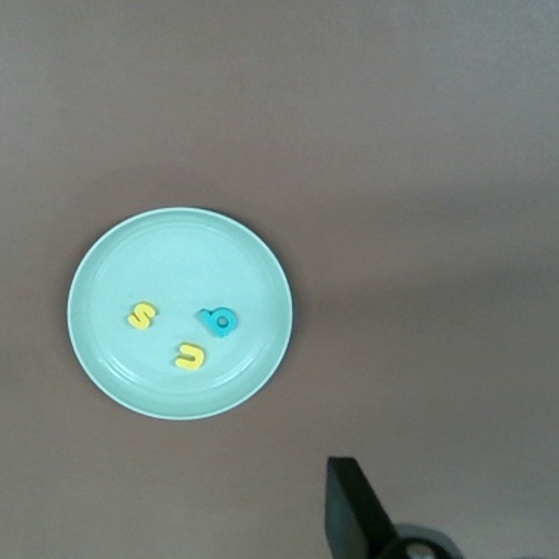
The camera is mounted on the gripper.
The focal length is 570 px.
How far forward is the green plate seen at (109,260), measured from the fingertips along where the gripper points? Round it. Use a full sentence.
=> In the pointing direction, the distance still to close between the jaws and the green plate seen at (109,260) is 35 cm.
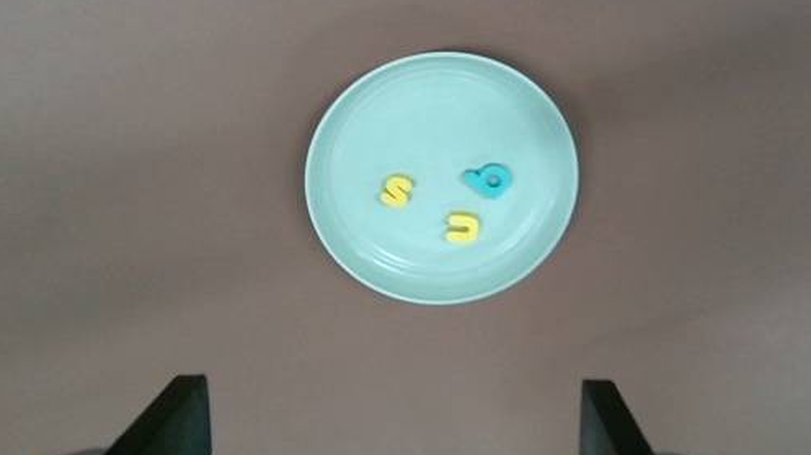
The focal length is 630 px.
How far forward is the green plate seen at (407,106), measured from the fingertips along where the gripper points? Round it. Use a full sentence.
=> In the pointing direction, the distance still to close between the jaws and the green plate seen at (407,106) is 31 cm.
